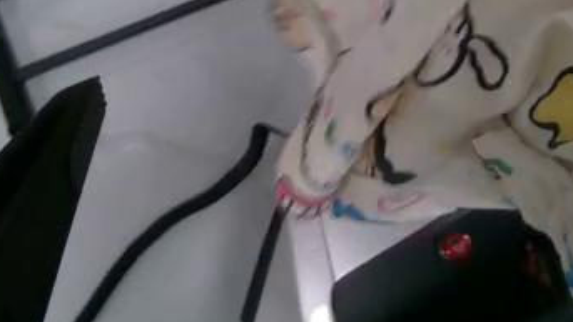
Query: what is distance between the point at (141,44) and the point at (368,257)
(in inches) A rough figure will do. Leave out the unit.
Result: 19
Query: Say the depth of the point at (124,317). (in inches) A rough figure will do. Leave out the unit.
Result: 28
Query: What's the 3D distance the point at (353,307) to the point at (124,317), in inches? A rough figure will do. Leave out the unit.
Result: 14
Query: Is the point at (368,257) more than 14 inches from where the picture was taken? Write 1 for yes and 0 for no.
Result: 1
